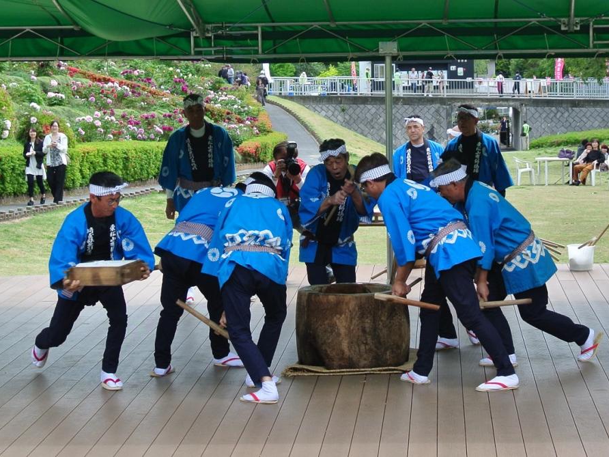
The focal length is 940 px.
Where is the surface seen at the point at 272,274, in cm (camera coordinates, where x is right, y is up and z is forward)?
(-18, -26, 537)

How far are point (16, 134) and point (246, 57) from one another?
11608 millimetres

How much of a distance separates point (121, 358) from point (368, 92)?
35.3 metres

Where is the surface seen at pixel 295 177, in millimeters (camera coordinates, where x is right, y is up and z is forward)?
(-74, 414, 7635)

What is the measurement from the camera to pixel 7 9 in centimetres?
815

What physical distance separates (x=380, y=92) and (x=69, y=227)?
36520mm

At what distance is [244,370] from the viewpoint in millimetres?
6170

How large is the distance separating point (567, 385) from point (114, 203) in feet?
9.47

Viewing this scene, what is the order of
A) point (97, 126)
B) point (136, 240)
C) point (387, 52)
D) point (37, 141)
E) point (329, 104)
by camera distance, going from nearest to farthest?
point (136, 240), point (387, 52), point (37, 141), point (97, 126), point (329, 104)

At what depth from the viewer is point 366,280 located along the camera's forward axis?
9.17 metres

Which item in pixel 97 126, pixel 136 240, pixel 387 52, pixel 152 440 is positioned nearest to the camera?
pixel 152 440

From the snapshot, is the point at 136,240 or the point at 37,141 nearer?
the point at 136,240

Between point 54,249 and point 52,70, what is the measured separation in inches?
835

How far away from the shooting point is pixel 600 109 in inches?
1600

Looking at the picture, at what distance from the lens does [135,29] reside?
26.3 feet

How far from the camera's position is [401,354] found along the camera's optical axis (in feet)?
19.8

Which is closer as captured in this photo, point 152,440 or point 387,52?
point 152,440

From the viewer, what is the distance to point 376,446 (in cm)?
459

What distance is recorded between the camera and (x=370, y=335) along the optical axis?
5893 millimetres

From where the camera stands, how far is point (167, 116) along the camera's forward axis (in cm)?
2455

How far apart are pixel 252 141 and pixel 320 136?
5.95 m

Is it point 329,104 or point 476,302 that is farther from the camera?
point 329,104

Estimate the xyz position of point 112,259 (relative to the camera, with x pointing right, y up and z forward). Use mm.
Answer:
(-1154, -185, 5713)
